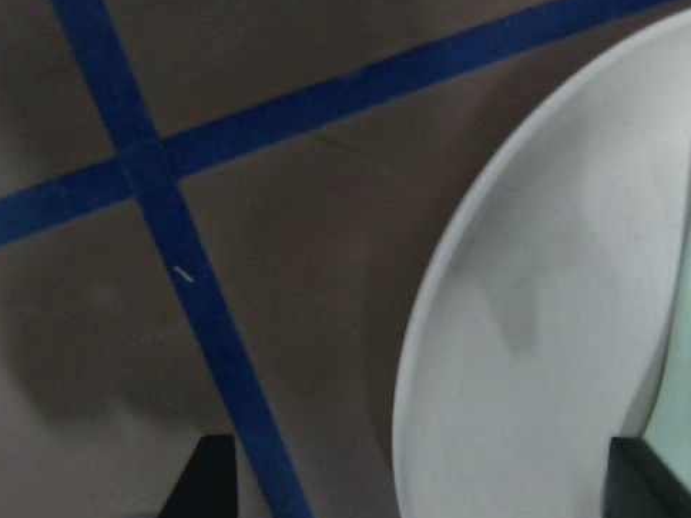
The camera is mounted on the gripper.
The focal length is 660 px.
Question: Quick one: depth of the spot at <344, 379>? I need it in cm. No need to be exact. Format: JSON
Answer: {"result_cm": 18}

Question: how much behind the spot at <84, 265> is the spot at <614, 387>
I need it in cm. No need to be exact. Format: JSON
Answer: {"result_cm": 5}

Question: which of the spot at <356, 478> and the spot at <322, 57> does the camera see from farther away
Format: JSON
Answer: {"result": "spot at <356, 478>"}

